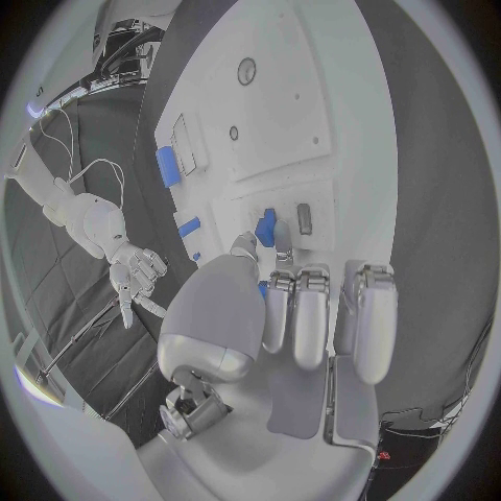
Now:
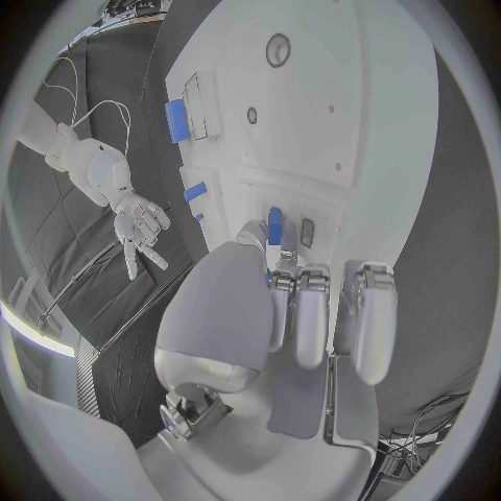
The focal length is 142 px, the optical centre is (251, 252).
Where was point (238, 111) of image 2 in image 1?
[221, 134]
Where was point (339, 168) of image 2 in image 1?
[317, 140]
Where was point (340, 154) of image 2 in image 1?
[314, 129]
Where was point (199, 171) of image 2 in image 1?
[192, 209]
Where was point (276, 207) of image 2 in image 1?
[269, 208]
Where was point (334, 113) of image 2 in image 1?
[300, 98]
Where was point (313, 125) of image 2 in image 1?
[286, 116]
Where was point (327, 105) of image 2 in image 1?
[293, 95]
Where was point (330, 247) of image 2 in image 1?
[330, 223]
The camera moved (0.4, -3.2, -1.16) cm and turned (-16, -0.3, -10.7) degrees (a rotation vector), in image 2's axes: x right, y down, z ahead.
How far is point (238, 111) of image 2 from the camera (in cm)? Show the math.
Match in image 1: (221, 134)
Lens distortion: too large to triangulate
Estimated depth ≈ 11.3 cm
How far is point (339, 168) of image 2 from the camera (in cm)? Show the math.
Match in image 1: (317, 140)
Lens distortion: too large to triangulate
Estimated depth ≈ 7.7 cm
